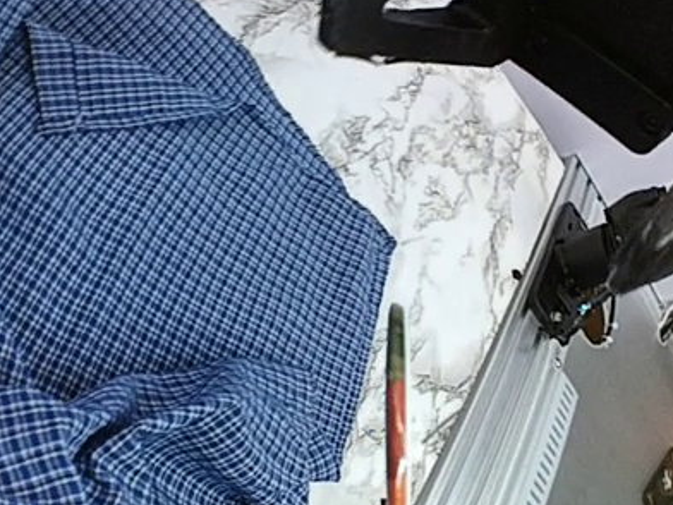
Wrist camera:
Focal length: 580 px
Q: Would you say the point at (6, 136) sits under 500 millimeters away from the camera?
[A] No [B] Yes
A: B
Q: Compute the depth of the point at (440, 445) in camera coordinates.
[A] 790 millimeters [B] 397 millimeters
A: B
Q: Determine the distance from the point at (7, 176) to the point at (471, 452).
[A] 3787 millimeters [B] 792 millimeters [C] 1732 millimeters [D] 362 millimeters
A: D
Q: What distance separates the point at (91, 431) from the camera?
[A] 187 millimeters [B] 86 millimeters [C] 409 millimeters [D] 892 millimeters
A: A
